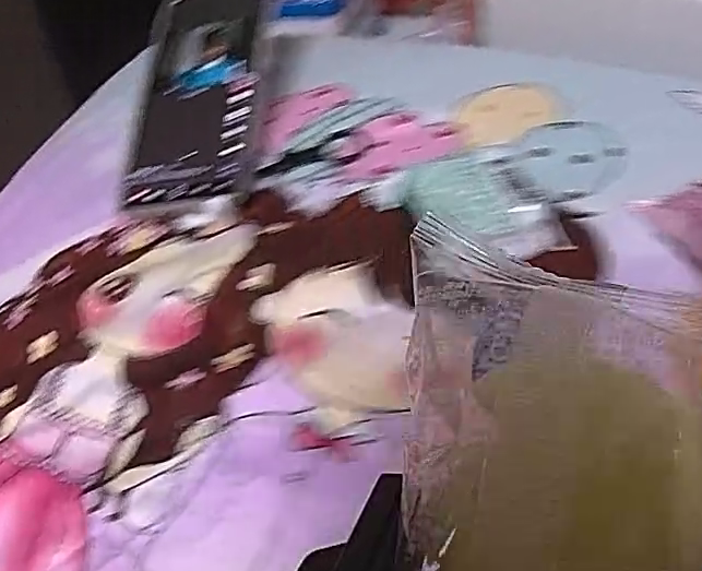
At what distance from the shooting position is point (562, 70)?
1.246 ft

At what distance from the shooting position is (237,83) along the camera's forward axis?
36.3 centimetres

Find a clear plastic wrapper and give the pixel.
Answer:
(593,497)

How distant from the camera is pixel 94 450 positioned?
268mm

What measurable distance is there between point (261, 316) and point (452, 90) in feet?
0.604

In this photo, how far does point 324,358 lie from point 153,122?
0.619 ft

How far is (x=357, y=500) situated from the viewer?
229 mm

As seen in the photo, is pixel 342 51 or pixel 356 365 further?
pixel 342 51

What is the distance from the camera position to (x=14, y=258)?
0.354 m

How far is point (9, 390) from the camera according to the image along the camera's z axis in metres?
0.296

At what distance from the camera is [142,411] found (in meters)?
0.274

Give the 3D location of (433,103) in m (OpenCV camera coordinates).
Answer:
(0.044, -0.105, 0.375)

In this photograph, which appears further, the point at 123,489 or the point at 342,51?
the point at 342,51

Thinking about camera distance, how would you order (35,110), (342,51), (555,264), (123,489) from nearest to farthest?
(123,489) < (555,264) < (342,51) < (35,110)

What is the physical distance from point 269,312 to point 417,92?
0.173 m

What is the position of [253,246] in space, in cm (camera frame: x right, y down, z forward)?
(-4.6, -1.8, 31.4)

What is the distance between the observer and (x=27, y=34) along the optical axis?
20.96 inches

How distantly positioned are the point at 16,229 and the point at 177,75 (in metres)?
0.131
